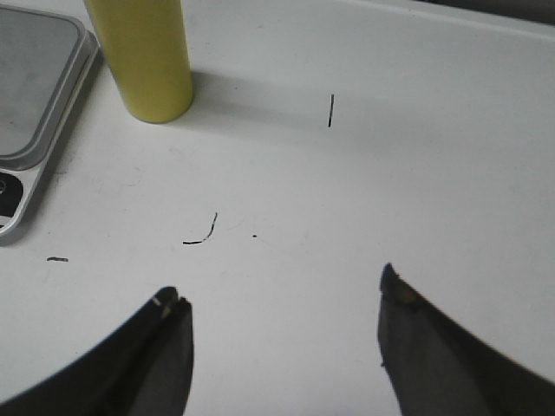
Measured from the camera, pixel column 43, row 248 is 32 cm away.
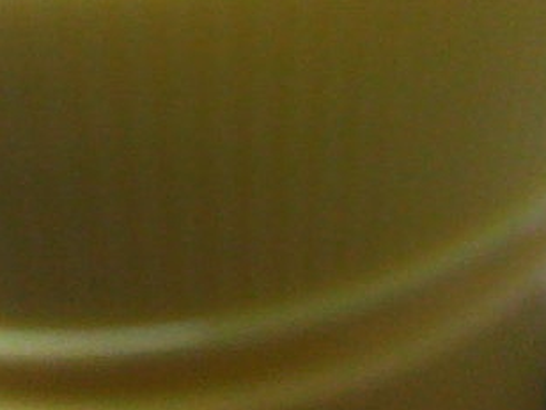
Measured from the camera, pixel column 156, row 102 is 16 cm away.
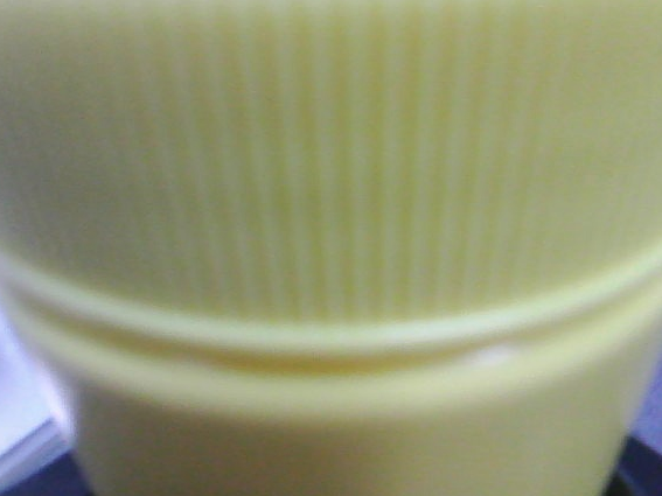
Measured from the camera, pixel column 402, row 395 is 7 cm away.
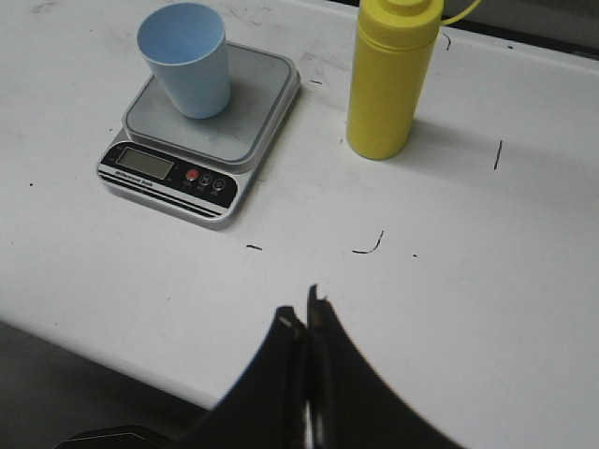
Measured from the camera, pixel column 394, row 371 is 37 cm away.
